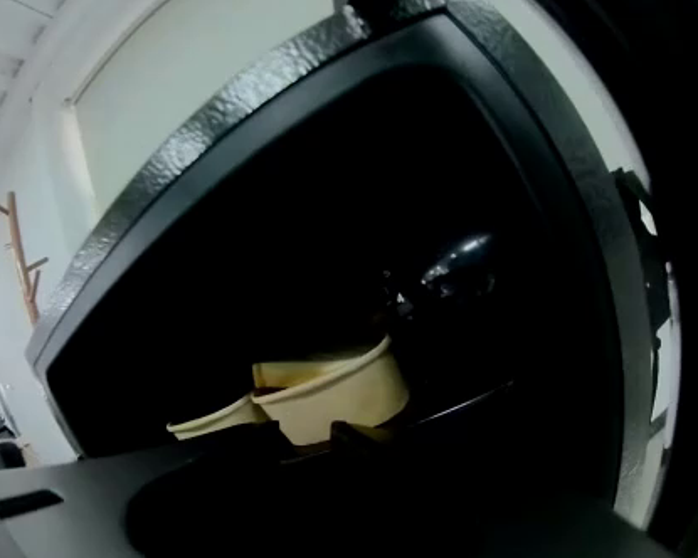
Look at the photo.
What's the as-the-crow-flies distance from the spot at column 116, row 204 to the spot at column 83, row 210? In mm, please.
Roughly 1235 mm
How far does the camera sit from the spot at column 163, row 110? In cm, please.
Roughly 73.7 cm
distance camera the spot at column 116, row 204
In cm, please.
Roughly 7.8 cm
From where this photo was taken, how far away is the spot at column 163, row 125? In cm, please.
Roughly 74.5 cm
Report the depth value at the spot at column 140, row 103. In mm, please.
Roughly 738 mm
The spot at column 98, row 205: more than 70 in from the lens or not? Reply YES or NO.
NO
